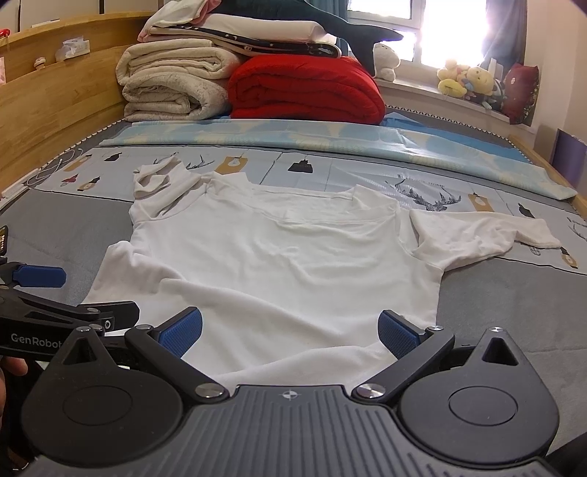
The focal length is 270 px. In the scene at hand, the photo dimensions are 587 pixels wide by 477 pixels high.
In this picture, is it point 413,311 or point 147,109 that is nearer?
point 413,311

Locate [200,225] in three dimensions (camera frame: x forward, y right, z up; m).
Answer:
(0.425, -0.147, 0.034)

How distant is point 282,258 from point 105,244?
0.304 metres

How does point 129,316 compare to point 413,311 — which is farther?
point 413,311

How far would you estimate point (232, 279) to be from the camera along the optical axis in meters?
0.340

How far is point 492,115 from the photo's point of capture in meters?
1.019

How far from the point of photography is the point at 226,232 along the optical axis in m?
0.413

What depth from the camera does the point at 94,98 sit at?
0.834m

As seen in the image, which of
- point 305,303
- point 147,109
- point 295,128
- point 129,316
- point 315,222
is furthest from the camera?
point 147,109

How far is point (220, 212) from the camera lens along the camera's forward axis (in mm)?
451

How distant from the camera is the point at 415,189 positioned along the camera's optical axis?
21.41 inches

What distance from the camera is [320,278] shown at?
1.126 ft

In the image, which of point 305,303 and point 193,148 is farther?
point 193,148

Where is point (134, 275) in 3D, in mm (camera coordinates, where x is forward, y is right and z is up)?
(309, -201, -36)

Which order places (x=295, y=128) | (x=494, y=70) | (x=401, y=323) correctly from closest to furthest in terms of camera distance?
(x=401, y=323)
(x=295, y=128)
(x=494, y=70)

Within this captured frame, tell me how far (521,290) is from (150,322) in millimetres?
528

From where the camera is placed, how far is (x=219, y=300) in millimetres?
303

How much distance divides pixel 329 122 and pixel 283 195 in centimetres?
50.6

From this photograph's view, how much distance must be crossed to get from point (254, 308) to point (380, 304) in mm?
147

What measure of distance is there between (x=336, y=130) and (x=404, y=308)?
26.15 inches

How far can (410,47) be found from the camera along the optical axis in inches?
61.59

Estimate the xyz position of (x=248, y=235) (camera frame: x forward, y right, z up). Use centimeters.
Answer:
(40.7, -6.4, 1.6)

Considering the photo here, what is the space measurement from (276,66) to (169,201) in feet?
2.036
